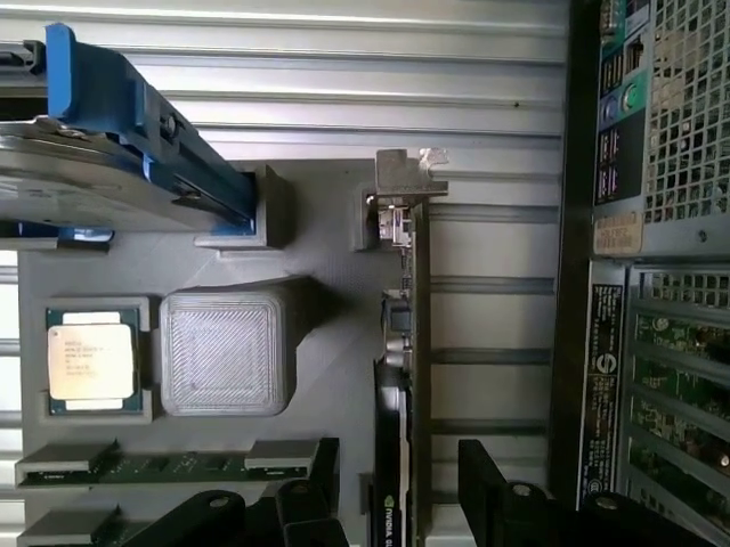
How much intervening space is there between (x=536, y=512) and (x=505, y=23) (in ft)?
0.78

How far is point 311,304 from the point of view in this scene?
9.12 inches

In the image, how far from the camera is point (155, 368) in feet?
0.76

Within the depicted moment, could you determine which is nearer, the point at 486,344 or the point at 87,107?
the point at 87,107

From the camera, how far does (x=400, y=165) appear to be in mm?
115

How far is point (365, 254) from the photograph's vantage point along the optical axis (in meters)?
0.23

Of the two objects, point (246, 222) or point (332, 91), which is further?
point (332, 91)

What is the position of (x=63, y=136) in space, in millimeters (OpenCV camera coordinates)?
(-60, -29, 89)

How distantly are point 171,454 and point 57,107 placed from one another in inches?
8.01

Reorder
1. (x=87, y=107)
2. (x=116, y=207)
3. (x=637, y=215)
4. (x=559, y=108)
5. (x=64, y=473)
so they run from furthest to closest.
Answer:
1. (x=559, y=108)
2. (x=64, y=473)
3. (x=637, y=215)
4. (x=116, y=207)
5. (x=87, y=107)

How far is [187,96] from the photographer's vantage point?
236mm

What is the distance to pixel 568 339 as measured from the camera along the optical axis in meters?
0.23

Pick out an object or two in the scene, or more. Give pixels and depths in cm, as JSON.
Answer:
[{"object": "gpu", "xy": [416, 331], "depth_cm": 16.0}]

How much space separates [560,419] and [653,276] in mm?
84

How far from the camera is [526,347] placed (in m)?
0.24

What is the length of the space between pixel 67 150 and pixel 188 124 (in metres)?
0.04

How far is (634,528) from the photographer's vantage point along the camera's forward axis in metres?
0.08

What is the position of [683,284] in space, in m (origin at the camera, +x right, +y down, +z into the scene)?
(0.135, 0.002, 0.188)
